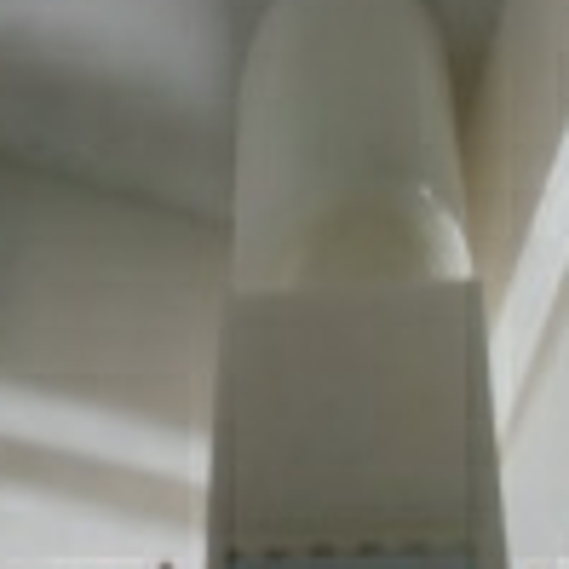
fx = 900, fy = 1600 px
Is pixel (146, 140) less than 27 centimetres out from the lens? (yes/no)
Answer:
yes
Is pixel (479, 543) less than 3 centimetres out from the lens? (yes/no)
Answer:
no
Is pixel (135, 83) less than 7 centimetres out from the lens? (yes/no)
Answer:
no
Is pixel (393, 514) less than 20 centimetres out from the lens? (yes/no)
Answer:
yes
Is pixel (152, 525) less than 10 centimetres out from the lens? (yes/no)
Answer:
no
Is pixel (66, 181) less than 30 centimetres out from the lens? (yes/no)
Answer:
yes
